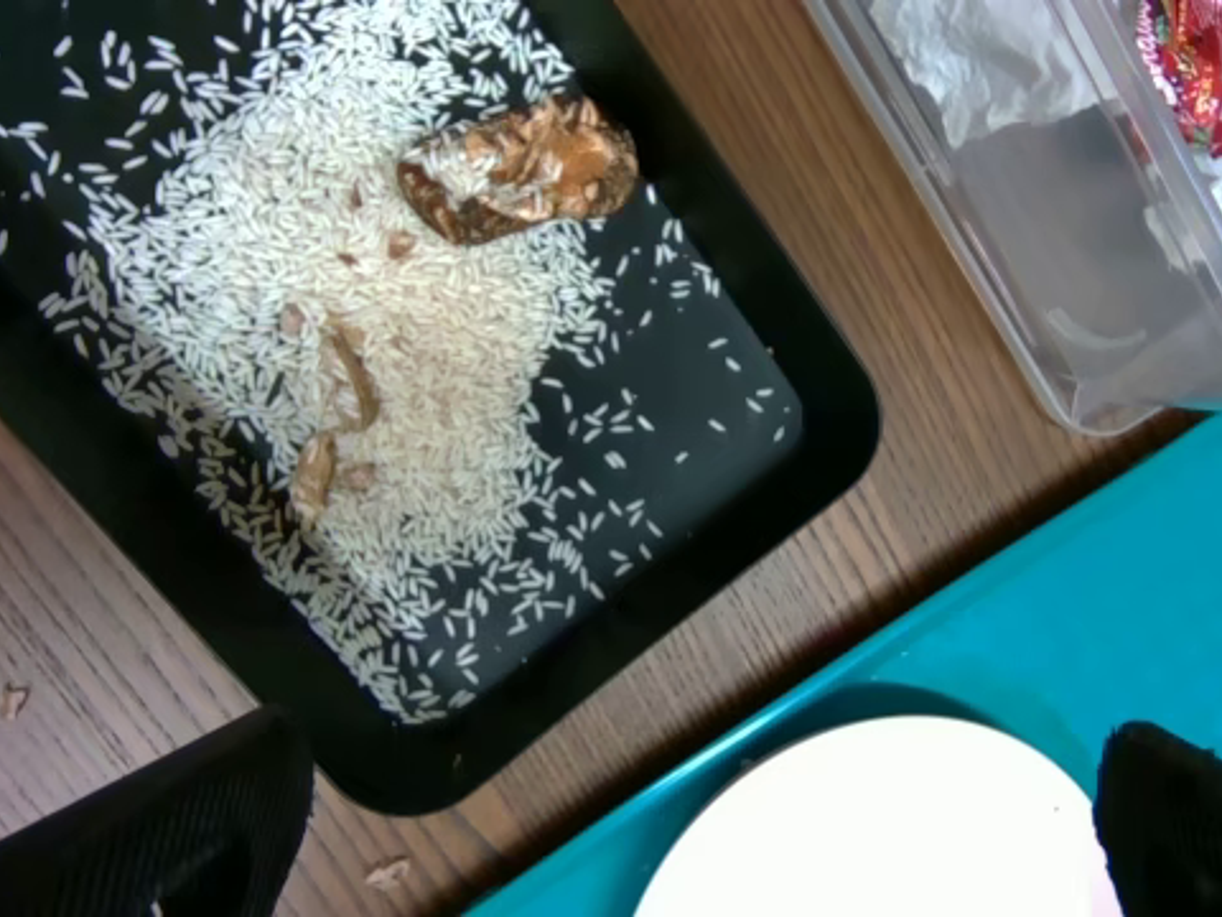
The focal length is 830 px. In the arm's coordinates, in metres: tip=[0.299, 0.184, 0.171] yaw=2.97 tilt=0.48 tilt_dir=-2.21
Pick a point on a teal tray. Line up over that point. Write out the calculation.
Teal tray: pixel (1195, 610)
Where the gripper would land: (581, 548)
Error right in the picture ≈ 0.234 m
Error up in the picture ≈ -0.028 m
Picture right, in the arm's axes = (cos(yaw), sin(yaw)) = (cos(2.97), sin(2.97)) = (-0.985, 0.171)
Picture up, in the arm's axes = (-sin(yaw), cos(yaw)) = (-0.171, -0.985)
Move = error right · picture right + error up · picture up = 0.234 · (-0.985, 0.171) + (-0.028) · (-0.171, -0.985) = (-0.226, 0.068) m
Goal = tip + move = (0.299, 0.184) + (-0.226, 0.068) = (0.073, 0.252) m
Distance to move = √((-0.226)² + 0.068²) = 0.236 m
Lined up already (within 0.02 m)? 0.236 ≥ 0.02, so no
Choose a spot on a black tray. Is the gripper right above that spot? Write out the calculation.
Black tray: pixel (408, 767)
Where the gripper would land: (581, 548)
Error right in the picture ≈ -0.051 m
Error up in the picture ≈ -0.062 m
Picture right, in the arm's axes = (cos(yaw), sin(yaw)) = (cos(2.97), sin(2.97)) = (-0.985, 0.171)
Picture up, in the arm's axes = (-sin(yaw), cos(yaw)) = (-0.171, -0.985)
Move = error right · picture right + error up · picture up = -0.051 · (-0.985, 0.171) + (-0.062) · (-0.171, -0.985) = (0.061, 0.052) m
Goal = tip + move = (0.299, 0.184) + (0.061, 0.052) = (0.360, 0.236) m
Distance to move = √(0.061² + 0.052²) = 0.080 m
Lined up (within 0.02 m)? 0.080 ≥ 0.02, so no
